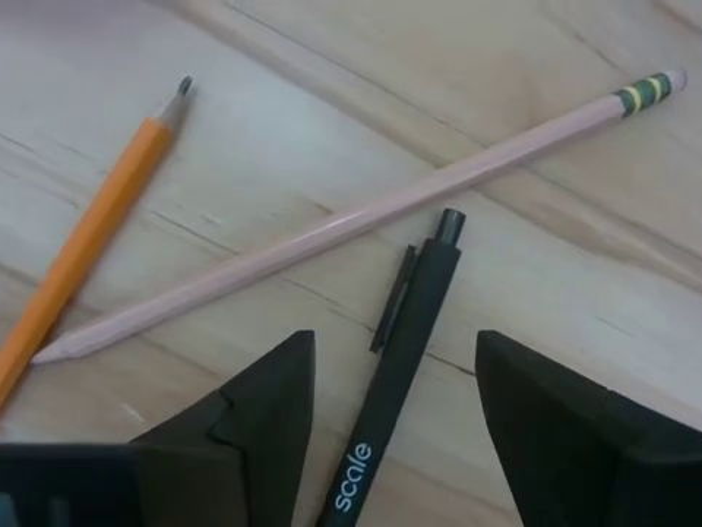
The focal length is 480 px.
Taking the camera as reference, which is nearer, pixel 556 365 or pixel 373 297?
pixel 556 365

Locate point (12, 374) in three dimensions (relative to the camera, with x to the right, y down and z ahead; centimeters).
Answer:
(-8.4, 2.7, 11.6)

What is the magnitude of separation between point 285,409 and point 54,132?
0.313ft

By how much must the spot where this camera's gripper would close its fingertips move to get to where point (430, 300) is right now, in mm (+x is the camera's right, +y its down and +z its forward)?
(10, -10, 14)

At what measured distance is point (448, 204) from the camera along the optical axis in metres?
0.13

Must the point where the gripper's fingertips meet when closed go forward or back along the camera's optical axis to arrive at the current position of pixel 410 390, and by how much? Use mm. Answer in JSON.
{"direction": "forward", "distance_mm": 19}

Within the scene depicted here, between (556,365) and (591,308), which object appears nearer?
(556,365)

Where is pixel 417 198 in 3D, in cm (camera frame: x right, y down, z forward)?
(1.8, -1.7, 12.6)

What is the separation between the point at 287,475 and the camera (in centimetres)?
7.9

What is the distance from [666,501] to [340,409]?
0.09 m

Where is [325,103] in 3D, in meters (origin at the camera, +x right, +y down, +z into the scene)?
(-0.007, -0.042, 0.124)

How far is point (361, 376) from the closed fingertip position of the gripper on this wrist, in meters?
0.02

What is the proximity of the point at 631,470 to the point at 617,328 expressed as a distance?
88mm

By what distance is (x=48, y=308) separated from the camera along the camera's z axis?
11.6 centimetres

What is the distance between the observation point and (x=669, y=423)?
0.208 ft

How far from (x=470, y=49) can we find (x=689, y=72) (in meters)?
0.06

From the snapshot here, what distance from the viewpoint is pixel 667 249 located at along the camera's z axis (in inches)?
5.26

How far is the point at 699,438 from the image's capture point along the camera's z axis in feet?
0.20

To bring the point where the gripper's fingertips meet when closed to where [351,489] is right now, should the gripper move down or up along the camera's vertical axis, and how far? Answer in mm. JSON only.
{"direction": "down", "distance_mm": 39}

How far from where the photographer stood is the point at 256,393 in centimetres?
7.3

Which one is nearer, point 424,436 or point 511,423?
point 511,423

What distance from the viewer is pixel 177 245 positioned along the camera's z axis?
0.400ft

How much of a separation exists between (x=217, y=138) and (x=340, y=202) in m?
0.04

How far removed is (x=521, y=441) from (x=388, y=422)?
0.05 meters

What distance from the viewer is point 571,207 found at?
13.1 cm
